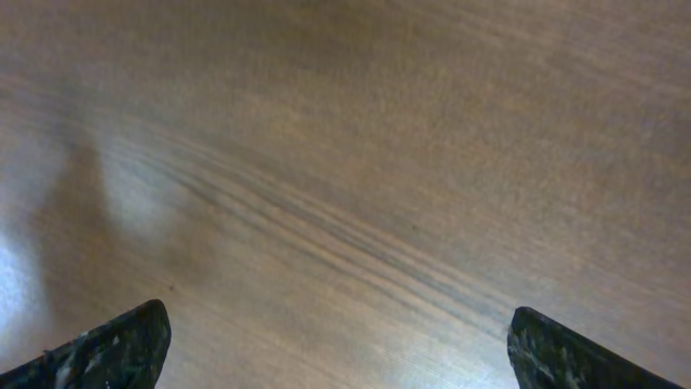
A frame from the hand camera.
What's the length of the vector from point x=416, y=36 to point x=71, y=21 in centimeters? Reply in plain English.
Answer:
In the real scene, point x=416, y=36 and point x=71, y=21 are separated by 25.7 cm, point to point.
Checking: how far is point x=490, y=146 from point x=532, y=330 in centimeters? Reply in plain English.
Answer:
The direct distance between point x=490, y=146 and point x=532, y=330 works out to 15.7 cm.
Quick sanity check: point x=213, y=214 more than 14 cm out from the camera? (yes/no)
Answer:
yes
Where along the depth axis is point x=490, y=146, counting from the camera in centimeters? Reply in plain English.
Answer:
The picture puts point x=490, y=146 at a depth of 22.0 cm.
